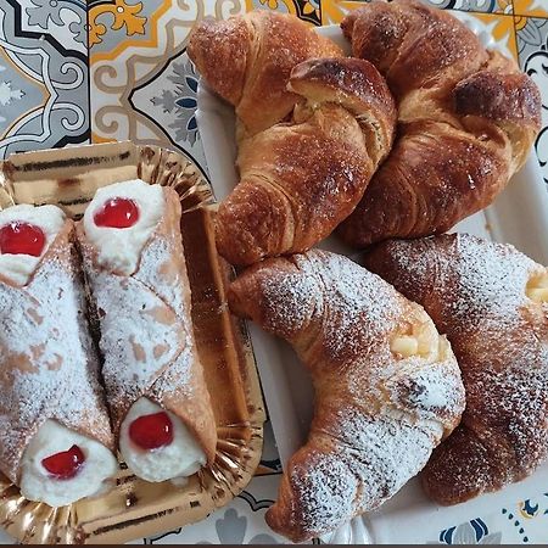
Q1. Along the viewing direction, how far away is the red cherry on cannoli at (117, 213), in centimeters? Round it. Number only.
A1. 61

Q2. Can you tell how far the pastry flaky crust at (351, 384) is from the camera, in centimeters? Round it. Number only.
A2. 62

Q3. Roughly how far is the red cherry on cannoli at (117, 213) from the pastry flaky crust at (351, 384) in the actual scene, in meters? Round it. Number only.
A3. 0.14

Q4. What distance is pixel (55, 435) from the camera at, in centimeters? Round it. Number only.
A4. 59

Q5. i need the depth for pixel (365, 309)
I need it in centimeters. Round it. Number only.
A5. 62

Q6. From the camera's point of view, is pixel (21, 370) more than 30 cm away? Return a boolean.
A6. True

